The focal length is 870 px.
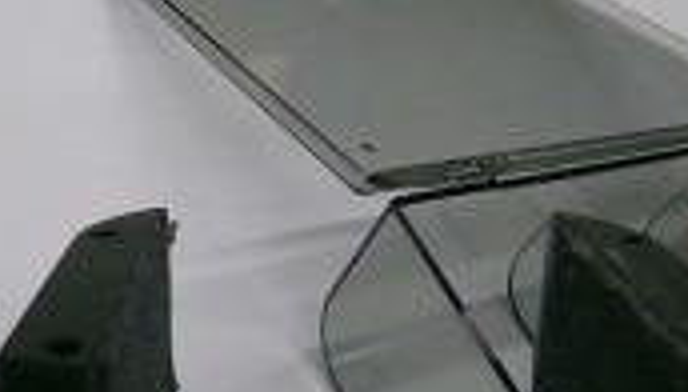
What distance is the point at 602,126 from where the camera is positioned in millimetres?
232

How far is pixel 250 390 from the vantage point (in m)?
0.177

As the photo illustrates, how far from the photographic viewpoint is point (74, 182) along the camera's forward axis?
0.631ft

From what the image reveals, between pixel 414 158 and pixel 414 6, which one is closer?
pixel 414 158

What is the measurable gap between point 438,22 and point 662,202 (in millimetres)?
90

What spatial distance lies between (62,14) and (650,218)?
0.557 feet

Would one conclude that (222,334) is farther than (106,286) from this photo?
Yes

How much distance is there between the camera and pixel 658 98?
0.860ft

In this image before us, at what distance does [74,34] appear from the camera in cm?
22.4

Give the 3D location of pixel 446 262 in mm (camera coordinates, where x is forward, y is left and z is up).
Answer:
(216, -25, -17)

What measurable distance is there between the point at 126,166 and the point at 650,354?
5.74 inches

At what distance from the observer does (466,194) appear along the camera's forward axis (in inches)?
6.84

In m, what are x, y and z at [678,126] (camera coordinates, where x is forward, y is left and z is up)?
(0.231, -0.086, 0.017)

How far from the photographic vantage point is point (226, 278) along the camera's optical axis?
193 millimetres

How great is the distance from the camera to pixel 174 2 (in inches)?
9.37

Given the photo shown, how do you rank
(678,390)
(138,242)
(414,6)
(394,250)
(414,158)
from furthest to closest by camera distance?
(414,6)
(414,158)
(394,250)
(138,242)
(678,390)

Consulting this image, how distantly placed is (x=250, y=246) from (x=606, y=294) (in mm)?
121
